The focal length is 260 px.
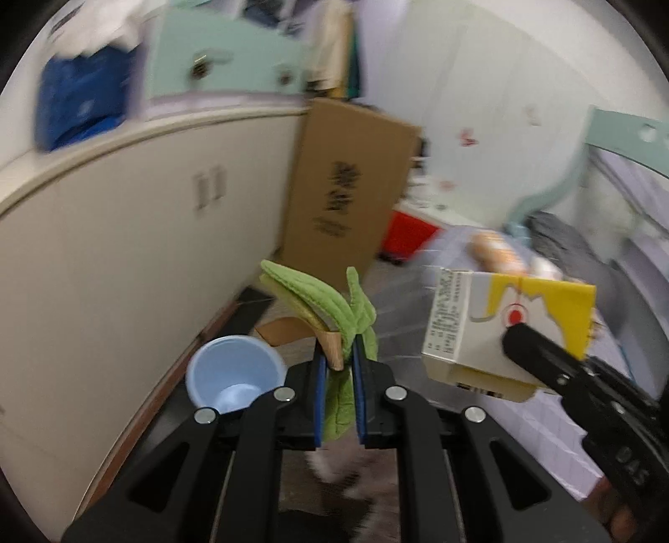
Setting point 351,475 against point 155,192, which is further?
point 155,192

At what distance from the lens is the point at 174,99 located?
1.352ft

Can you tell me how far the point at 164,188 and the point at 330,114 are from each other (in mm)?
659

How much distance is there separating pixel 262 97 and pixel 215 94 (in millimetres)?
240

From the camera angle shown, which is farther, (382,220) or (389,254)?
(389,254)

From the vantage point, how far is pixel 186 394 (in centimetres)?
71.1

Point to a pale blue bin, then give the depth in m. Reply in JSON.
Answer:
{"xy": [232, 370], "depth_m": 0.717}

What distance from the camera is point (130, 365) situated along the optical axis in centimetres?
49.5

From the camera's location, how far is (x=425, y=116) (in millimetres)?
1262

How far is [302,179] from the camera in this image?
1011 millimetres

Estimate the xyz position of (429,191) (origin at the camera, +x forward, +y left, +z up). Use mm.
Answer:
(1347, -534, 507)

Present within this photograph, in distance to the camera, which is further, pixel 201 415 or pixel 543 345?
pixel 543 345

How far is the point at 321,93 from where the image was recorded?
0.98 metres

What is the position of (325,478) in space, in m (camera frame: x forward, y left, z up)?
(0.355, 0.020, -0.352)

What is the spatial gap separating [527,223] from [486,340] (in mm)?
1736

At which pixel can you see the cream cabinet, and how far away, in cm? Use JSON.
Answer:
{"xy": [126, 234], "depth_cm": 38.1}

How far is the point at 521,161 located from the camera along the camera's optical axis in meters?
1.19

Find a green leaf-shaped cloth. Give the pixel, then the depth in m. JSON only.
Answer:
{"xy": [330, 305], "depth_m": 0.112}

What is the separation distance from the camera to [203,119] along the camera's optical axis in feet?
1.45

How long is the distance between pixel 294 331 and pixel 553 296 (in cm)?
12.9
